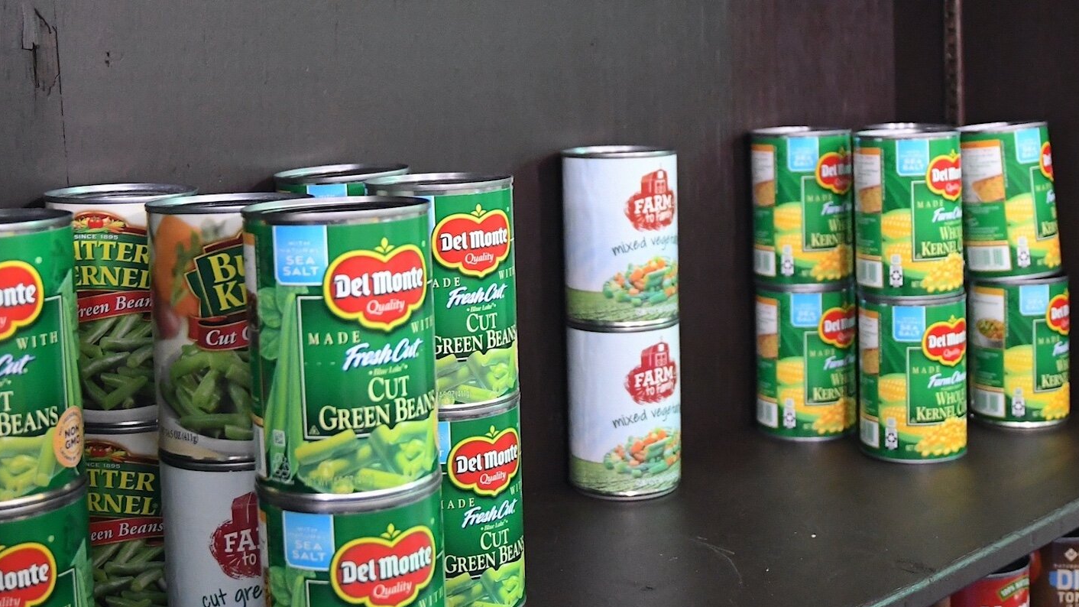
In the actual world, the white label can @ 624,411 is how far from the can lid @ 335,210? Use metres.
0.393 m

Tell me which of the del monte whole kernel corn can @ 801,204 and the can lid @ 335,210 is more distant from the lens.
the del monte whole kernel corn can

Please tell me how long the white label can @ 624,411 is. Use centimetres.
10.4 cm

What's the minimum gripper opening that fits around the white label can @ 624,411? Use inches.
2.7 in

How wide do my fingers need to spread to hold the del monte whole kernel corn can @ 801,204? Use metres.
0.068 m

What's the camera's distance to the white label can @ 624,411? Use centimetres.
127.2 cm

